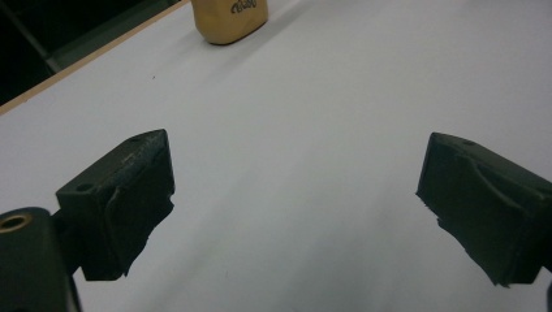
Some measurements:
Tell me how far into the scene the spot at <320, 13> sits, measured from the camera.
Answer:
Depth: 31.5cm.
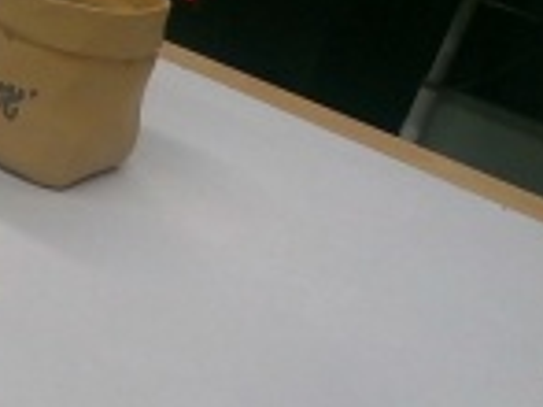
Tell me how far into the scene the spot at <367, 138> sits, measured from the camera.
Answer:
Depth: 53.9cm.
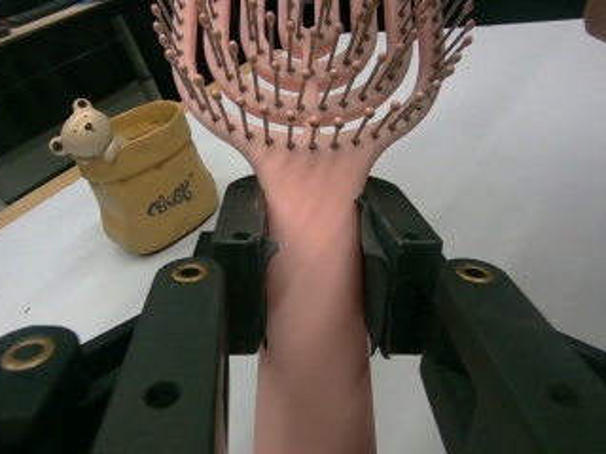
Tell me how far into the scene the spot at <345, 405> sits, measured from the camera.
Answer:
Depth: 9.1cm.
